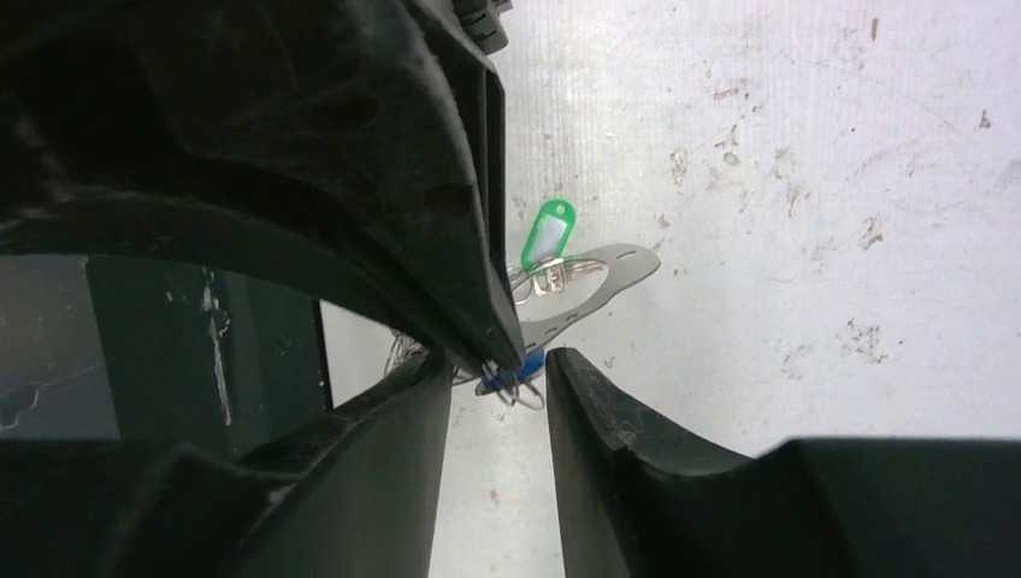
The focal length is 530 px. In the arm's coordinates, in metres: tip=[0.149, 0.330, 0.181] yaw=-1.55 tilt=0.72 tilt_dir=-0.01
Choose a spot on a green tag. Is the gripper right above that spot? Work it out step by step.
Green tag: pixel (554, 222)
Going straight down, the gripper lands at: (496, 352)
Gap right in the picture ≈ 0.038 m
Gap up in the picture ≈ 0.031 m
Picture right, in the arm's axes = (cos(yaw), sin(yaw)) = (cos(-1.55), sin(-1.55)) = (0.021, -1.000)
Picture up, in the arm's axes = (-sin(yaw), cos(yaw)) = (1.000, 0.021)
Move = gap right × picture right + gap up × picture up = 0.038 × (0.021, -1.000) + 0.031 × (1.000, 0.021) = (0.032, -0.037) m
New position = tip + move = (0.149, 0.330) + (0.032, -0.037) = (0.181, 0.293) m
Distance to move = √(0.032² + (-0.037)²) = 0.049 m
Lined up (within 0.02 m)? 0.049 ≥ 0.02, so no
